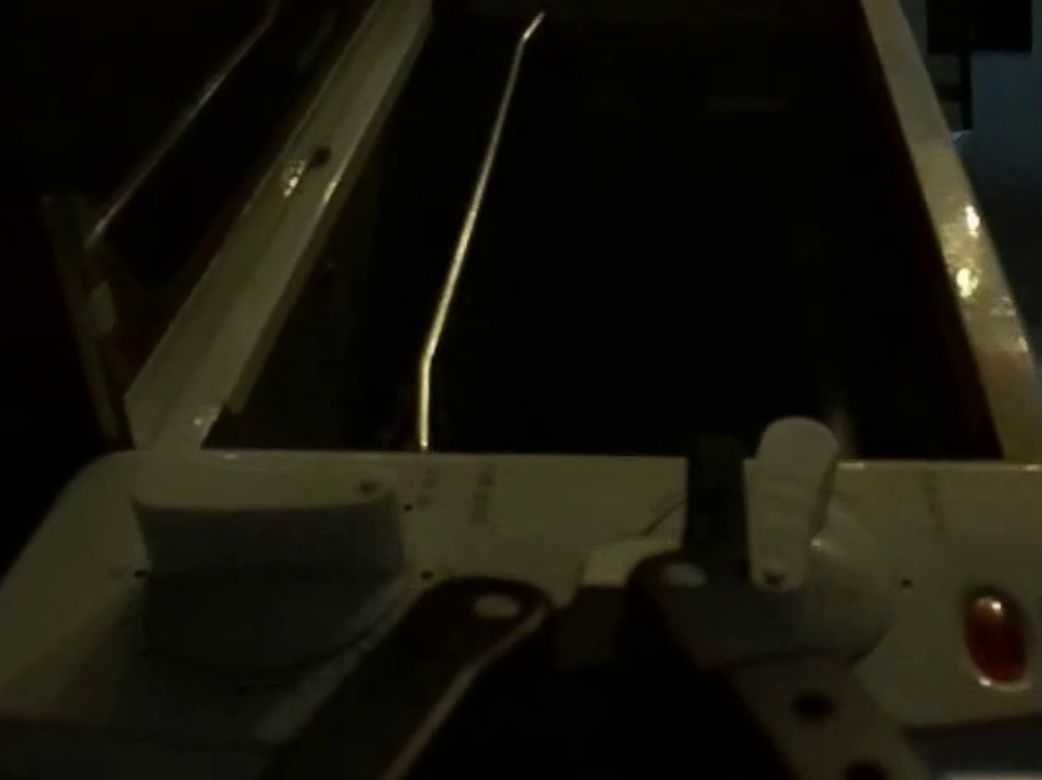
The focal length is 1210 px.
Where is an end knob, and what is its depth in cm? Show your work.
Position in the image: (265, 531)
Edges: (148, 578), (405, 557)
Apparent size = √((405 − 148)² + (578 − 557)²) = 258 px
True size ≈ 3.8 cm
Distance from the camera = focal length × true size / apparent size = 1210 × 3.8 / 258 = 17.8 cm
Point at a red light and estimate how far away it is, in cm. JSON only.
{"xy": [996, 640], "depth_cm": 18.2}
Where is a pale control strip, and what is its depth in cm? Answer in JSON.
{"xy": [530, 508], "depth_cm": 20.1}
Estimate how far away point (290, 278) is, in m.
0.274
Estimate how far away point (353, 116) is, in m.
0.337
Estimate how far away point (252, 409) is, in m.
0.253
